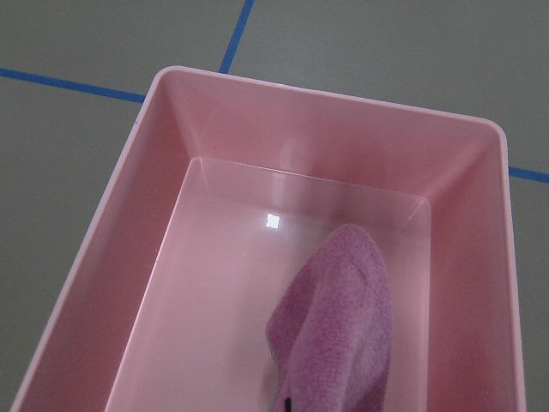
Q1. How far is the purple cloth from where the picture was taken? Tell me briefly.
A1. The camera is 6.5 inches from the purple cloth.

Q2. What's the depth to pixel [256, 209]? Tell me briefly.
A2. Roughly 13.4 inches from the viewpoint.

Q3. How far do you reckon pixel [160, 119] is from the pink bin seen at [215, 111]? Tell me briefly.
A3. approx 1.7 inches

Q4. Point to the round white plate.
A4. No round white plate in view, so I can't say.

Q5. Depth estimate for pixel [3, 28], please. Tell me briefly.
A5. Approximately 17.0 inches.

